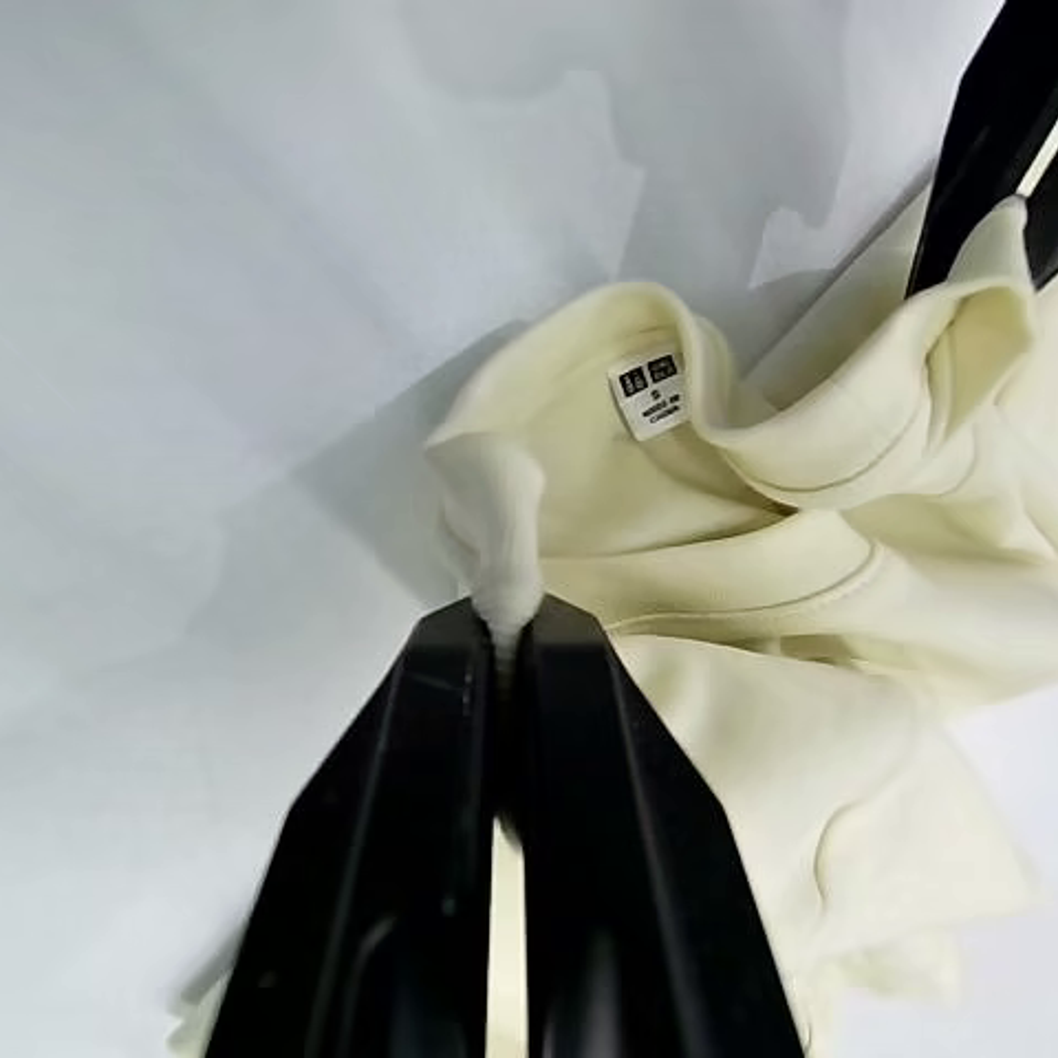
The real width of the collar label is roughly 0.5 in.
